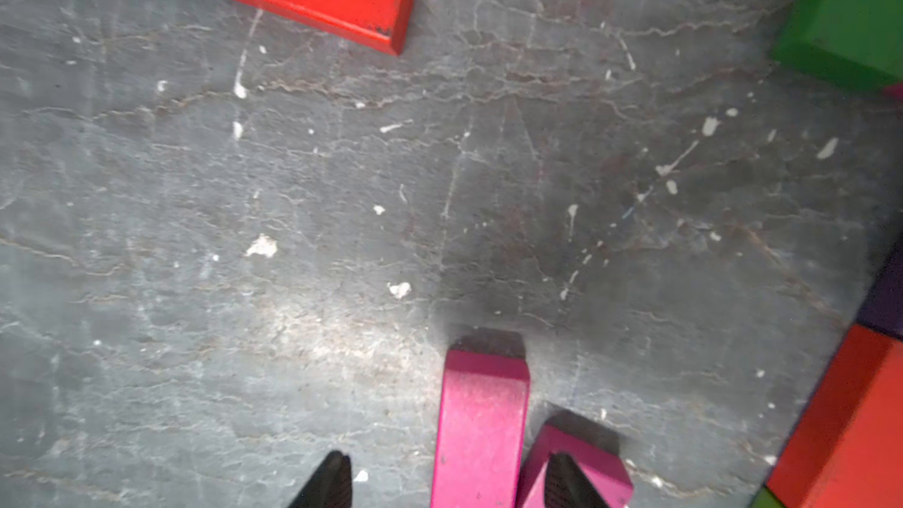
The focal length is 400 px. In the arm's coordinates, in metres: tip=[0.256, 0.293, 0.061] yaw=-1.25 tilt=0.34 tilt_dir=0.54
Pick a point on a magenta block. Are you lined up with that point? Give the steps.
Magenta block: pixel (484, 382)
Where the gripper would land: (465, 388)
Error right in the image ~ 0.006 m
Error up in the image ~ 0.002 m
Image right, in the arm's axes = (cos(yaw), sin(yaw)) = (cos(-1.25), sin(-1.25)) = (0.315, -0.949)
Image up, in the arm's axes = (-sin(yaw), cos(yaw)) = (0.949, 0.315)
Move = error right * image right + error up * image up = 0.006 * (0.315, -0.949) + 0.002 * (0.949, 0.315) = (0.004, -0.005) m
Goal = tip + move = (0.256, 0.293) + (0.004, -0.005) = (0.260, 0.288) m
Distance to move = sqrt(0.004**2 + (-0.005)**2) = 0.006 m
Lined up (within 0.02 m)? 0.006 < 0.02, so yes
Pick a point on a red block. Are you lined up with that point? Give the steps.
Red block: pixel (891, 402)
Where the gripper would land: (465, 388)
Error right in the image ~ 0.129 m
Error up in the image ~ 0.001 m
Image right, in the arm's axes = (cos(yaw), sin(yaw)) = (cos(-1.25), sin(-1.25)) = (0.315, -0.949)
Image up, in the arm's axes = (-sin(yaw), cos(yaw)) = (0.949, 0.315)
Move = error right * image right + error up * image up = 0.129 * (0.315, -0.949) + 0.001 * (0.949, 0.315) = (0.042, -0.122) m
Goal = tip + move = (0.256, 0.293) + (0.042, -0.122) = (0.298, 0.171) m
Distance to move = sqrt(0.042**2 + (-0.122)**2) = 0.129 m
Lined up (within 0.02 m)? 0.129 >= 0.02, so no
